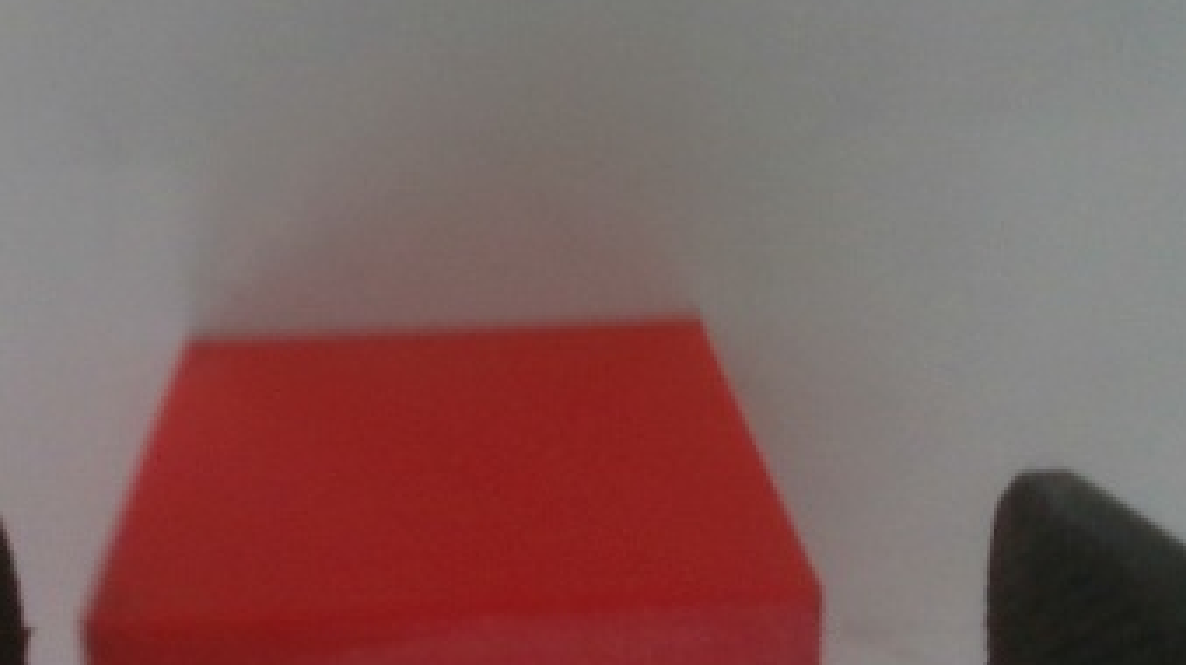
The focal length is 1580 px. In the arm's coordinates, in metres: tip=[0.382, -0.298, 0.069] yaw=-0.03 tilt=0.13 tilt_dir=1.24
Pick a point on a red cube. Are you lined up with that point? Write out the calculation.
Red cube: pixel (449, 565)
Spot straight below the gripper: (542, 595)
Error right in the image ~ -0.007 m
Error up in the image ~ 0.005 m
Image right, in the arm's axes = (cos(yaw), sin(yaw)) = (cos(-0.03), sin(-0.03)) = (1.000, -0.030)
Image up, in the arm's axes = (-sin(yaw), cos(yaw)) = (0.030, 1.000)
Move = error right * image right + error up * image up = -0.007 * (1.000, -0.030) + 0.005 * (0.030, 1.000) = (-0.007, 0.005) m
Goal = tip + move = (0.382, -0.298) + (-0.007, 0.005) = (0.375, -0.293) m
Distance to move = sqrt((-0.007)**2 + 0.005**2) = 0.009 m
Lined up (within 0.02 m)? 0.009 < 0.02, so yes
